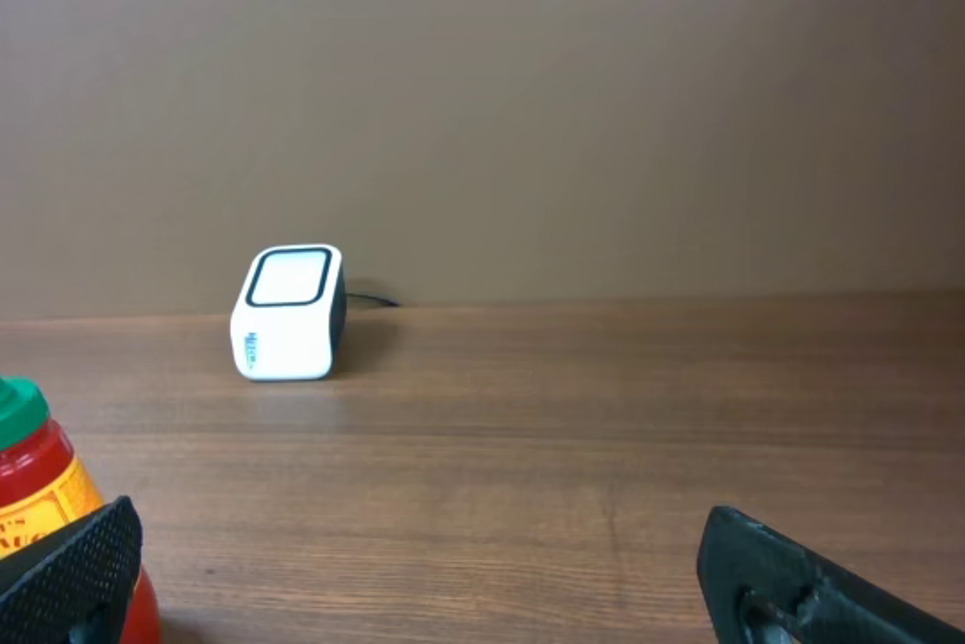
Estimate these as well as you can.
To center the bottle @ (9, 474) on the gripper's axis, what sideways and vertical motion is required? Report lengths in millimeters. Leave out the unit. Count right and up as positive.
-150, -67

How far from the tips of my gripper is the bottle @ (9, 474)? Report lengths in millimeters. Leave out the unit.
189

